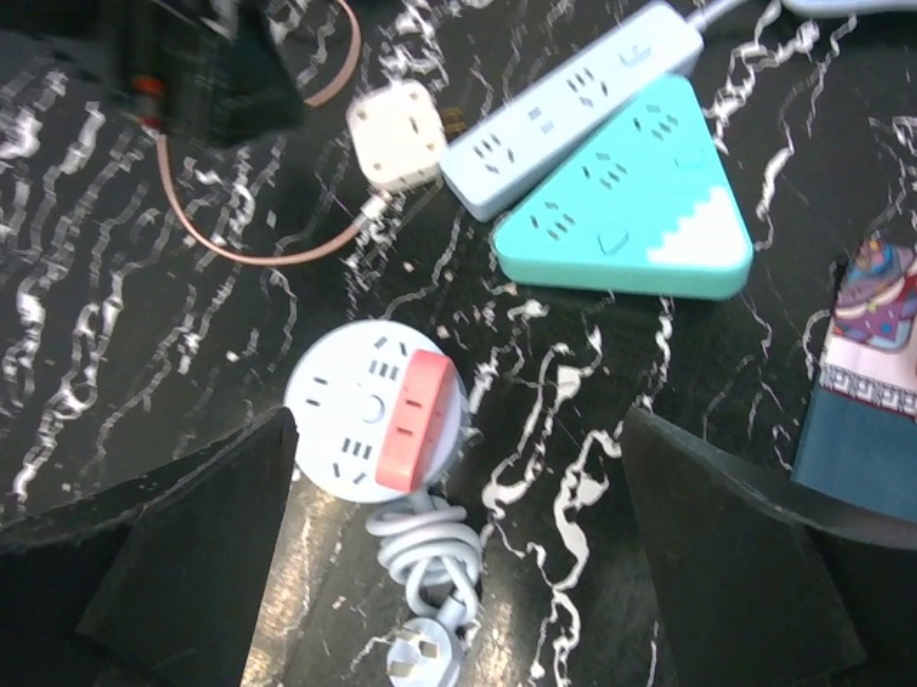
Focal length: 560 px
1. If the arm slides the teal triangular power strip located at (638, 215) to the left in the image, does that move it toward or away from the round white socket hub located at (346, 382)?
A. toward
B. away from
A
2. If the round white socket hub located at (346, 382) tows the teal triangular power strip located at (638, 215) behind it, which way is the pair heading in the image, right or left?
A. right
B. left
B
